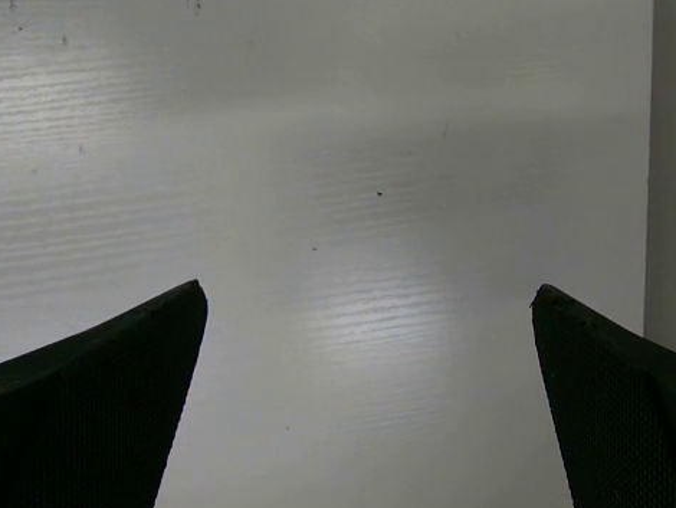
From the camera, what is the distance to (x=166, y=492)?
0.312 metres

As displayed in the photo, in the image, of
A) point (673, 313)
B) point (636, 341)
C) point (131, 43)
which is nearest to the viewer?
point (636, 341)

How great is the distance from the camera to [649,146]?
297 mm

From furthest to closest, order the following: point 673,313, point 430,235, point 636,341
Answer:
point 673,313
point 430,235
point 636,341

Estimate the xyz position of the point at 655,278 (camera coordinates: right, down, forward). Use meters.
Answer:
(0.193, 0.015, 0.329)

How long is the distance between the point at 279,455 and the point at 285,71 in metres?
0.202

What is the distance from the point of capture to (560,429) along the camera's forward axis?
0.402 feet

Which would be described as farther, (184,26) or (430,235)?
(430,235)

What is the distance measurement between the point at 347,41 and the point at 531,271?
15.8 cm

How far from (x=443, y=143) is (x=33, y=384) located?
229 millimetres

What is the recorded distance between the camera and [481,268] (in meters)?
0.303

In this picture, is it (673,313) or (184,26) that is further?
(673,313)

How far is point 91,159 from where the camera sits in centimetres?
25.9

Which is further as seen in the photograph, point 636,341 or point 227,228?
point 227,228

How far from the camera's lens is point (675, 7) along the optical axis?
27.7 cm

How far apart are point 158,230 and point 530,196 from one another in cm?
18.9

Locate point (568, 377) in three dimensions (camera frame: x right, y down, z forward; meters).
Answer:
(0.048, 0.026, 0.115)

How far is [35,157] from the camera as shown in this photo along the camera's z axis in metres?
0.255

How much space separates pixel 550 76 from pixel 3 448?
0.277 meters

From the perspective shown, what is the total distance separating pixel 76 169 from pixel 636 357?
9.54 inches

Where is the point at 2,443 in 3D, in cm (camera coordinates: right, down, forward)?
(-4.3, 2.4, 7.8)

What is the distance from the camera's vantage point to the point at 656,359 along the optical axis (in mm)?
90

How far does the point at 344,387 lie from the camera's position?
0.311m
